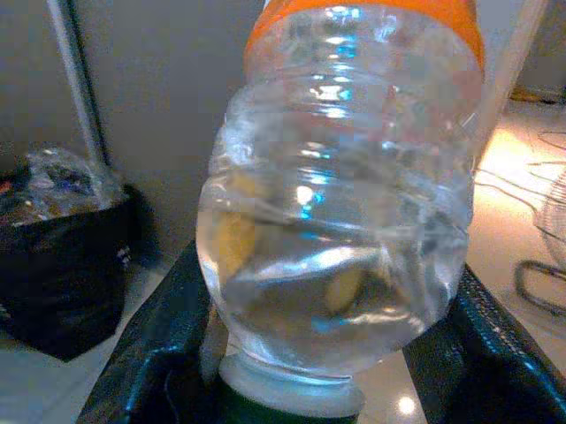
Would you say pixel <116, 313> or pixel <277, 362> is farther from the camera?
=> Between pixel <116, 313> and pixel <277, 362>, the object deeper in the scene is pixel <116, 313>.
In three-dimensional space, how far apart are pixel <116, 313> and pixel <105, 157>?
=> Pixel <105, 157> lies at a distance from pixel <116, 313> of about 44.0 centimeters.
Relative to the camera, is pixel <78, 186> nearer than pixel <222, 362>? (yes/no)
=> no
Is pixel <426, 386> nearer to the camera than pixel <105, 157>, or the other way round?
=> Comparing pixel <105, 157> with pixel <426, 386>, the nearer to the camera is pixel <426, 386>.
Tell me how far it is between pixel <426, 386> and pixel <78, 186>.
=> The direct distance between pixel <426, 386> and pixel <78, 186> works out to 97.7 centimeters.
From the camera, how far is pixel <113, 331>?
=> Seen from the camera, pixel <113, 331> lies at a depth of 93.4 centimeters.
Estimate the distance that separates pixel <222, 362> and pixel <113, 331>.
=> The Euclidean distance from pixel <222, 362> to pixel <113, 331> measures 100.6 centimeters.
